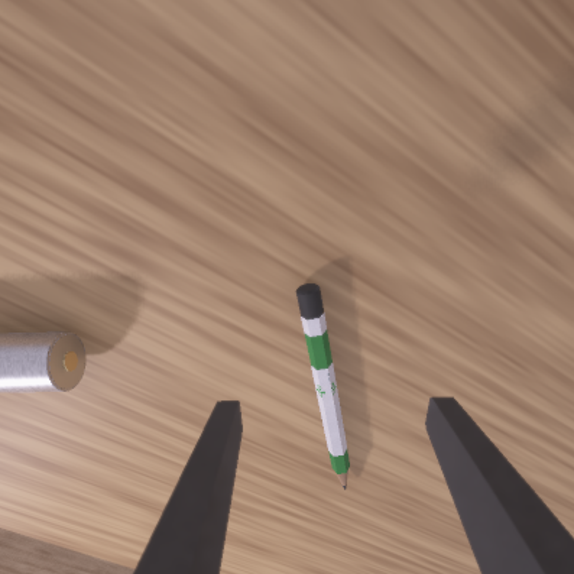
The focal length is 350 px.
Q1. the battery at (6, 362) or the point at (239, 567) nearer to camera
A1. The battery at (6, 362).

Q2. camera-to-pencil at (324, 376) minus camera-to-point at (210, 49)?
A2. Roughly 35 millimeters.

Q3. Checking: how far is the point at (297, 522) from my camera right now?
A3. Roughly 214 millimeters.

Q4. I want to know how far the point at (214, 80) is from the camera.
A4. Roughly 126 millimeters.

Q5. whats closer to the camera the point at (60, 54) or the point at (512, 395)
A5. The point at (60, 54).

